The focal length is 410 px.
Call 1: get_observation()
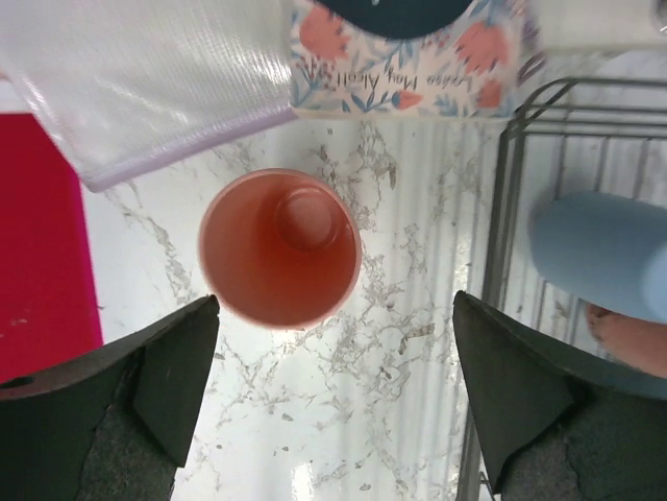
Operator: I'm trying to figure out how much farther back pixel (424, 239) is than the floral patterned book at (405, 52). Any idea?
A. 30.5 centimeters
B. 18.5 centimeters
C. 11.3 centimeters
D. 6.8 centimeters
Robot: C
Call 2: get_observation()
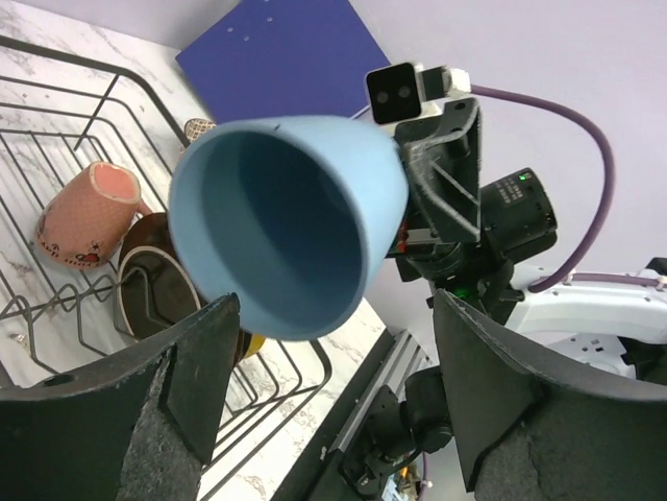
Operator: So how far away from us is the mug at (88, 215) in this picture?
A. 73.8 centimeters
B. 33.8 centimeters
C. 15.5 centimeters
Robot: B
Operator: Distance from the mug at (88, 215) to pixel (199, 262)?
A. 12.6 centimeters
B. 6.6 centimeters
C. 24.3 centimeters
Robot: C
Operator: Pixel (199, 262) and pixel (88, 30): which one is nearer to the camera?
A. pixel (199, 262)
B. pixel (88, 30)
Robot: A
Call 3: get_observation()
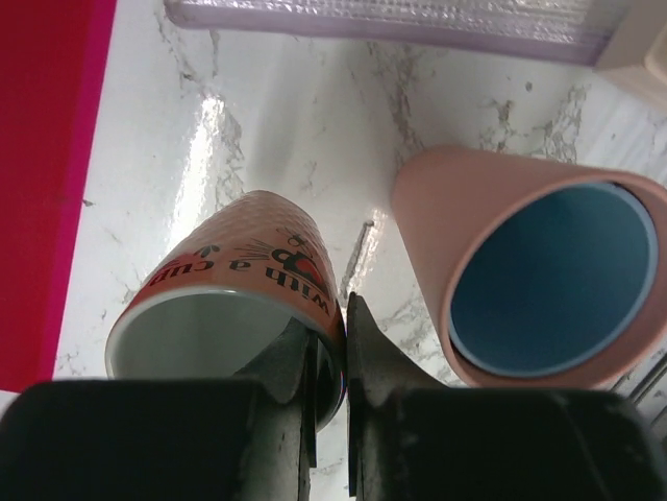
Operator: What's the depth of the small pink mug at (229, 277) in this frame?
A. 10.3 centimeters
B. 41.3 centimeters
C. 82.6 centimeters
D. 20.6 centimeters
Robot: A
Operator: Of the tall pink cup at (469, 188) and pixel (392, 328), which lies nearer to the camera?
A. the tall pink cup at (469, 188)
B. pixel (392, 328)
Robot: A
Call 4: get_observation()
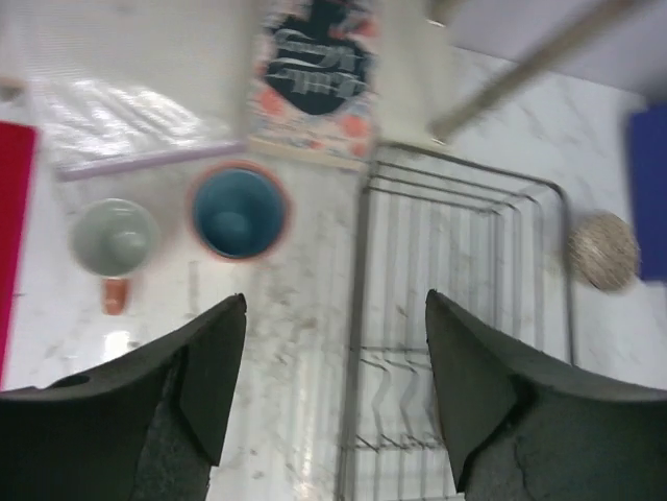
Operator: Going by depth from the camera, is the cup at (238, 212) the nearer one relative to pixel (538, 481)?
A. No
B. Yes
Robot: A
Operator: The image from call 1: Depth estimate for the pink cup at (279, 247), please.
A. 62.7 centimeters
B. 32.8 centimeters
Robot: B
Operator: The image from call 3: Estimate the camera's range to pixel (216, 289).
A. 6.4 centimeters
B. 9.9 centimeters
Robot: B
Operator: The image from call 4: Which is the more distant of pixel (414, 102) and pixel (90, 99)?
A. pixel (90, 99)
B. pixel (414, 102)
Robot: B
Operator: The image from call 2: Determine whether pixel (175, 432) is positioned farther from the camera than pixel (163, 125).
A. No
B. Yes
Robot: A
